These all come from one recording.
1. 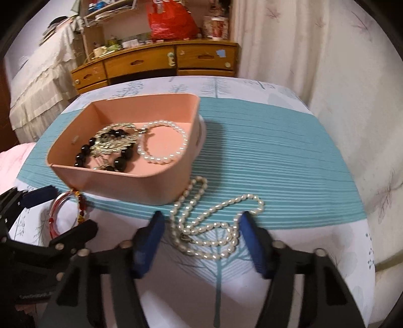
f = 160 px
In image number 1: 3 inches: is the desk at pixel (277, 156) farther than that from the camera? yes
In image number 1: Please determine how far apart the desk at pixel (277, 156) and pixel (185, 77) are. ~12.2 inches
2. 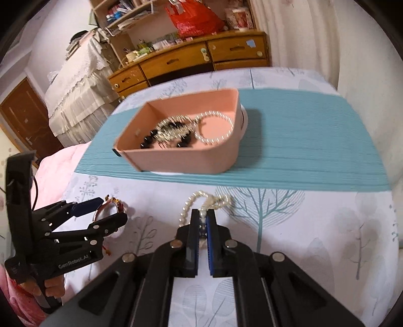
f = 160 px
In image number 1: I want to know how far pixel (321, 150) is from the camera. ~7.1 inches
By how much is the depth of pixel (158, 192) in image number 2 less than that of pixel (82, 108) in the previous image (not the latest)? 3.3 inches
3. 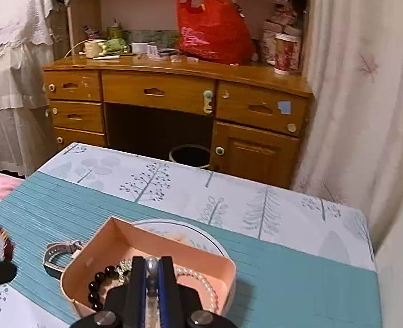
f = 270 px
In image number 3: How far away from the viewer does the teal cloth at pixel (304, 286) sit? ~12.7 inches
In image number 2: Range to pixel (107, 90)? ~39.6 inches
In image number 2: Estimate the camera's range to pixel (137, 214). ~7.1 inches
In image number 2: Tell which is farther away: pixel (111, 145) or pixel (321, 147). pixel (111, 145)
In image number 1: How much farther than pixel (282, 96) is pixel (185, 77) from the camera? ~2.0 inches
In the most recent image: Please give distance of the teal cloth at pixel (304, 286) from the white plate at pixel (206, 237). ~6.3 inches
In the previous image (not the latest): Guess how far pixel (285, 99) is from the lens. ~9.0 inches
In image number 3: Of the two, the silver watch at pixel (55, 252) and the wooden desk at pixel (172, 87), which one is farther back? the wooden desk
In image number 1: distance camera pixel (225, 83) ~12.1 inches
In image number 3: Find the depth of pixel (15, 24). ~40.7 inches
